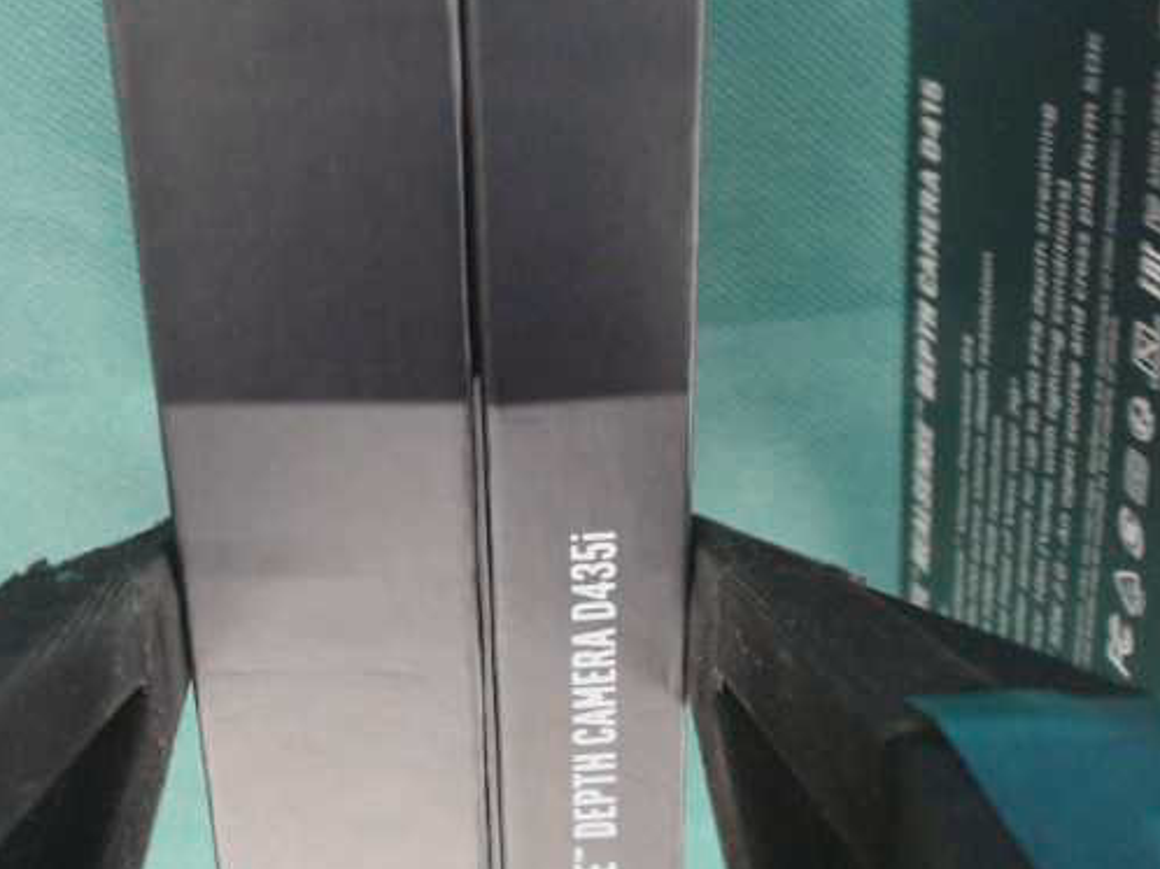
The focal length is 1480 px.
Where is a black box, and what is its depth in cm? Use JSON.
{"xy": [585, 36], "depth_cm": 13.0}
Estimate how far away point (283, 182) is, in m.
0.13
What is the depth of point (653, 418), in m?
0.14
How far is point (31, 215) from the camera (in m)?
0.22
